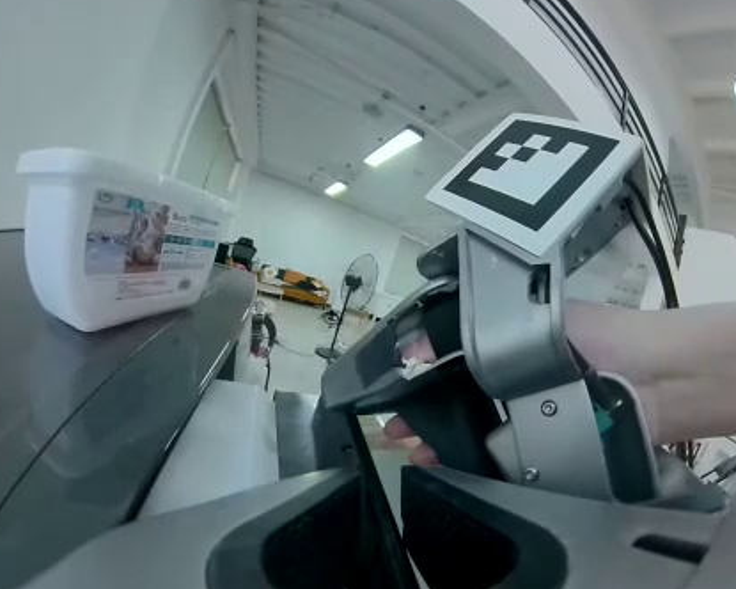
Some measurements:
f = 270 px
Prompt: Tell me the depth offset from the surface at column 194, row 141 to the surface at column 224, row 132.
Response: 2.7 ft

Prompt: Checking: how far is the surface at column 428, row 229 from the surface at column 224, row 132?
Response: 12.9 ft

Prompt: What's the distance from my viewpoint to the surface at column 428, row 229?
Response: 17.7 ft

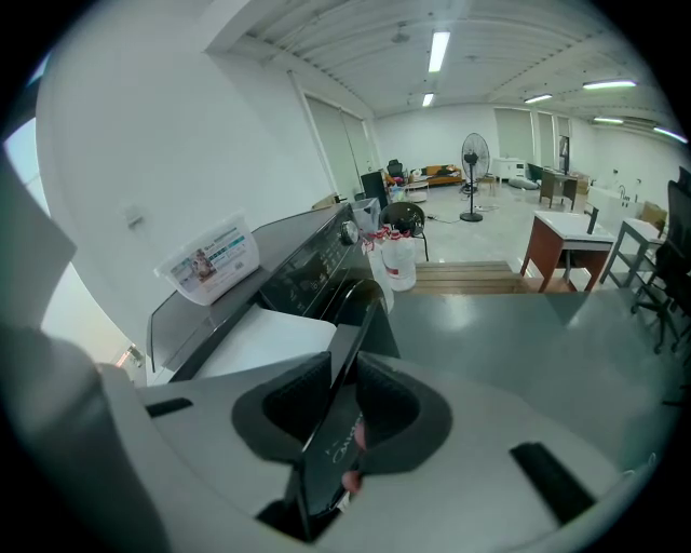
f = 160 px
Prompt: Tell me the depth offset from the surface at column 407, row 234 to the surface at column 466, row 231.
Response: 2.8 ft

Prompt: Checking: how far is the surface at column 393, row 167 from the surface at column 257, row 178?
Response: 14.5 ft

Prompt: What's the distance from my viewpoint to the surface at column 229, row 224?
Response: 0.7 ft

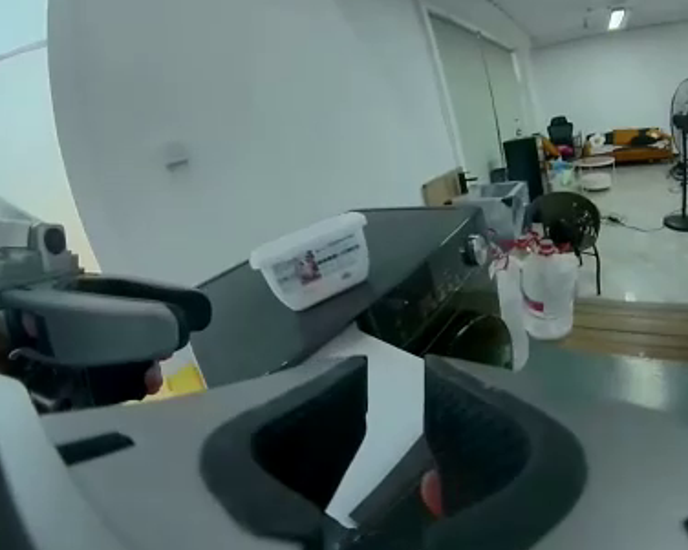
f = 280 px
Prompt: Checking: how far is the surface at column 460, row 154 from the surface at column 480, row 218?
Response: 5.8 ft

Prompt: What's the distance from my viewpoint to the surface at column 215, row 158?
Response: 3.1 ft

